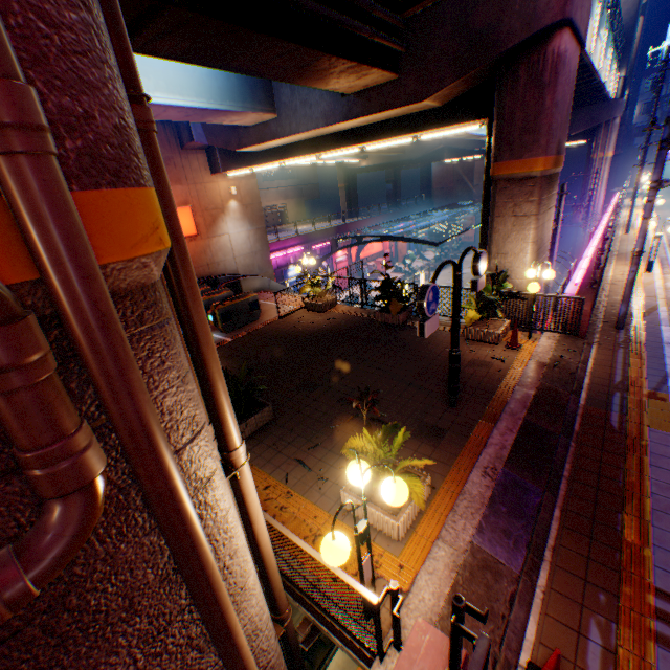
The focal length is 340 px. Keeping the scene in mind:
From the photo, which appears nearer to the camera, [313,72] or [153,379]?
[153,379]

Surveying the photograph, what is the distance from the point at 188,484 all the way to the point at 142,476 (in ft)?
2.08

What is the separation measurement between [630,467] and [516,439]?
1.79 metres

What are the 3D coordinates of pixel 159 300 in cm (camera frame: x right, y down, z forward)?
(-101, -20, 193)

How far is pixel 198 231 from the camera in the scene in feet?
63.7

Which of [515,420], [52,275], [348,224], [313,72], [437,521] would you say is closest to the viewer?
[52,275]

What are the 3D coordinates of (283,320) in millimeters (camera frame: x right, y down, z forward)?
(-2145, -585, 13867)

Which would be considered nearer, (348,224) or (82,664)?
(82,664)

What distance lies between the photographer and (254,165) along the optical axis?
678 inches

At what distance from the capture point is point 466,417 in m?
7.21

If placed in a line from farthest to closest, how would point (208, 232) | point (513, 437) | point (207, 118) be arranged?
1. point (208, 232)
2. point (207, 118)
3. point (513, 437)

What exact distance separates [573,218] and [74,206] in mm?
38518

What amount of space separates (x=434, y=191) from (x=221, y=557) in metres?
56.9

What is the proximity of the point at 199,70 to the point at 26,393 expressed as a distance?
13.4 meters

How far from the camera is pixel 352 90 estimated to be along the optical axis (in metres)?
11.1

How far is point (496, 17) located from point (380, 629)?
12.4 metres

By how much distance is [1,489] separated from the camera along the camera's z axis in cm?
147

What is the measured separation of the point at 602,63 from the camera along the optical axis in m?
20.7

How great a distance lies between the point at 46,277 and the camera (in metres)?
1.25

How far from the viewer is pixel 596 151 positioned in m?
31.5

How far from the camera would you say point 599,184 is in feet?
107

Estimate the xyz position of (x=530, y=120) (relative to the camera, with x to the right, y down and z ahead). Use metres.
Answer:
(5.28, -5.79, 9.05)

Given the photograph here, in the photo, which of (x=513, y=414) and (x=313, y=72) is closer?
(x=513, y=414)
